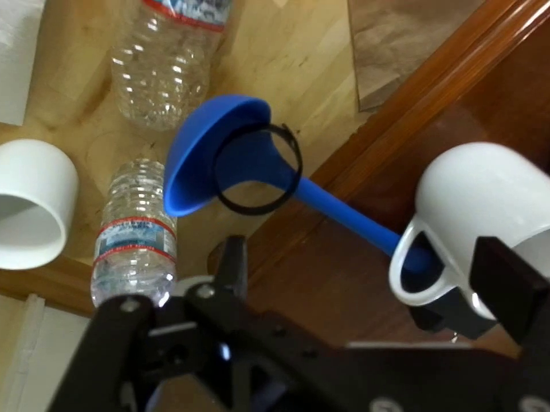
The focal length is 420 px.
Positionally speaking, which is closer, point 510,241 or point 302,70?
point 510,241

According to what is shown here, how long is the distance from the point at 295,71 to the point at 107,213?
217 millimetres

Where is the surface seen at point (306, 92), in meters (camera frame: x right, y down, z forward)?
(0.031, -0.113, 0.418)

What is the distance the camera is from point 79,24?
34.1 cm

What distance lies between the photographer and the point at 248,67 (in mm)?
391

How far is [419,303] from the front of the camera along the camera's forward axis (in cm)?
27.2

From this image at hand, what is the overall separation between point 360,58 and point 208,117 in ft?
0.842

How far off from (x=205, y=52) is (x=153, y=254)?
6.69 inches

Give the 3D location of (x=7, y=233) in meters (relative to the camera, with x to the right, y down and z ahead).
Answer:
(-0.236, 0.025, 0.373)

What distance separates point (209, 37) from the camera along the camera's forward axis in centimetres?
33.1

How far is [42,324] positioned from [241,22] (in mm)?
1864

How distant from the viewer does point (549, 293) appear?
0.116 metres

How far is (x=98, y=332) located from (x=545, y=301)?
0.378ft

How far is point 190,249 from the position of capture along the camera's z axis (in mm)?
520

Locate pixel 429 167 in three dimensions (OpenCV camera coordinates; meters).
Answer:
(0.110, -0.027, 0.298)

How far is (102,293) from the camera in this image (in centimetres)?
31.4

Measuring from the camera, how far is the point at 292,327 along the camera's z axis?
9.2 cm

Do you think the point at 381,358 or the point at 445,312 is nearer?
the point at 381,358

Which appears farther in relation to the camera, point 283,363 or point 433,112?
point 433,112

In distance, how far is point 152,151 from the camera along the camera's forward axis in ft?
1.397

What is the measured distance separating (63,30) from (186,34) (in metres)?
0.105

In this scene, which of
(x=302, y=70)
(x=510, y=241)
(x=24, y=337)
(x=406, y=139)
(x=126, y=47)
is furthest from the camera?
(x=24, y=337)

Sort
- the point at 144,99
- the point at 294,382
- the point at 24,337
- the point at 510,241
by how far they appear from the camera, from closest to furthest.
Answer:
the point at 294,382
the point at 510,241
the point at 144,99
the point at 24,337
